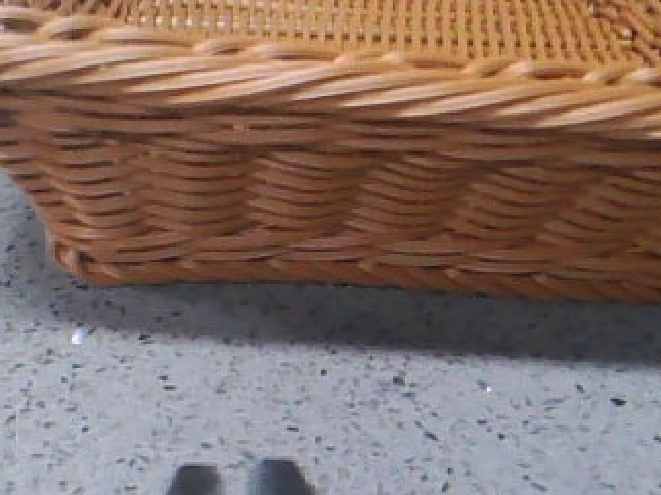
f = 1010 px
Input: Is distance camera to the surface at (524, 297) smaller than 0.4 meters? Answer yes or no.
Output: yes
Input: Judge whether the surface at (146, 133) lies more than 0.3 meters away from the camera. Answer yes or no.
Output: no
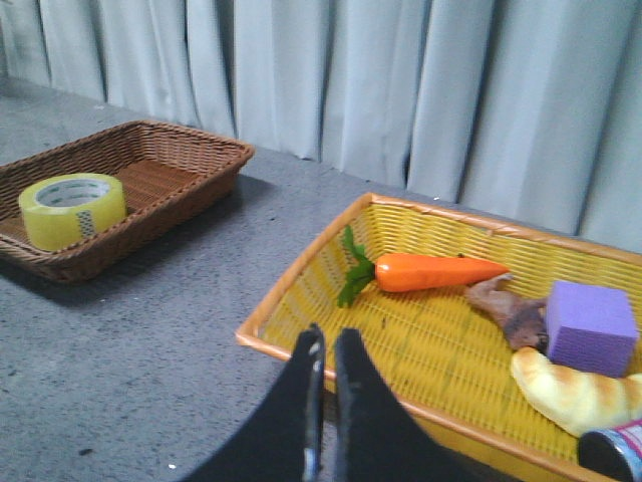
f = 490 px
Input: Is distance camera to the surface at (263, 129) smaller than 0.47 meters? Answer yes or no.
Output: no
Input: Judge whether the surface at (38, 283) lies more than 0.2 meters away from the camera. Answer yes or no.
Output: yes
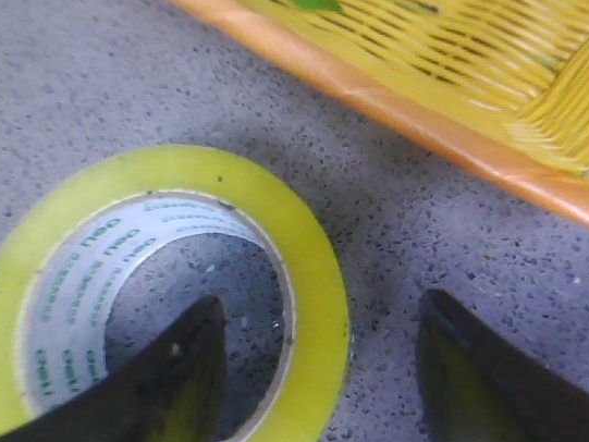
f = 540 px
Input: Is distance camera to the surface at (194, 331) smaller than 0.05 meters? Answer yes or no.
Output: no
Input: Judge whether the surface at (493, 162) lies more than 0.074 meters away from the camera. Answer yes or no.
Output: yes
